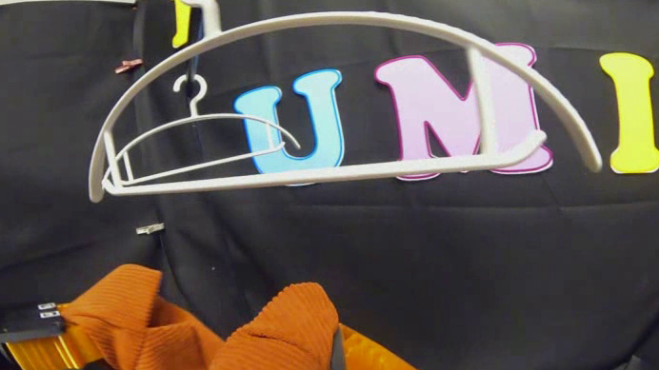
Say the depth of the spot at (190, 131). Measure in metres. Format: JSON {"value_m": 0.916}
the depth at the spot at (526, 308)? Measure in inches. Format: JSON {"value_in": 22.4}
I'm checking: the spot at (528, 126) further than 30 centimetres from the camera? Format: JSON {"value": true}
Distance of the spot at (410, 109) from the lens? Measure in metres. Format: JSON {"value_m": 0.612}
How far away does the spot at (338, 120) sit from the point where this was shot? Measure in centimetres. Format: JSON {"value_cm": 69.0}
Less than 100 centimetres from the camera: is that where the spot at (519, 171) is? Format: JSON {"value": true}
